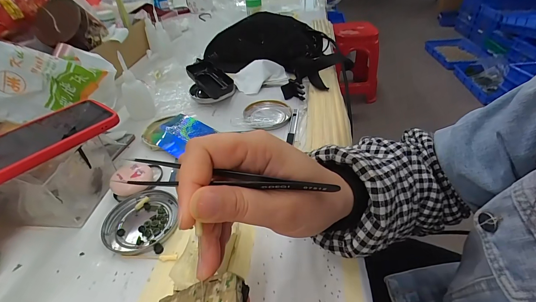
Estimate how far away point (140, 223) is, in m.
0.284
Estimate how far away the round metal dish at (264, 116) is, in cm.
43.6
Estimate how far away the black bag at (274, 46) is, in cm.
57.8
